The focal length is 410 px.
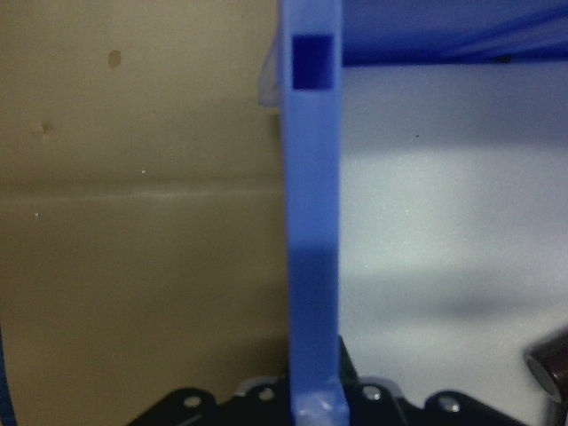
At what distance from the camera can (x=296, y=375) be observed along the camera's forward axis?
102 millimetres

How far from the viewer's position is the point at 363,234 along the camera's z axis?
22.7cm

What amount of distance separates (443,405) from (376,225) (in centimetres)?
12.6

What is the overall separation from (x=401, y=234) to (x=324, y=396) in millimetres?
143

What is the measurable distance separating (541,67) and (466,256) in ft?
0.353

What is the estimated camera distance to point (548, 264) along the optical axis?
23.6 centimetres

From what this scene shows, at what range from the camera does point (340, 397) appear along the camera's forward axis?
103 millimetres

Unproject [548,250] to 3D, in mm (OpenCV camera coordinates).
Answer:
(150, 22, 235)

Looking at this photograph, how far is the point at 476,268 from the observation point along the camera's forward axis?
0.233 meters

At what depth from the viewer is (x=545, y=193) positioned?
0.228 meters

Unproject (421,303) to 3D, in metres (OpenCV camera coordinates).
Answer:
(0.076, 0.052, 0.234)

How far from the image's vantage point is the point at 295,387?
0.103 meters

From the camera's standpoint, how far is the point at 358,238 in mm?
227

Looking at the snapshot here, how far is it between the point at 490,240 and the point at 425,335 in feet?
0.215

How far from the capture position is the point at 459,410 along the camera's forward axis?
105 millimetres

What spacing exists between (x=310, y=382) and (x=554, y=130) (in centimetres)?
20.1

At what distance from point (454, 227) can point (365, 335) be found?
3.13 inches

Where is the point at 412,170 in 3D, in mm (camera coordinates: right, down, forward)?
(67, -22, 220)
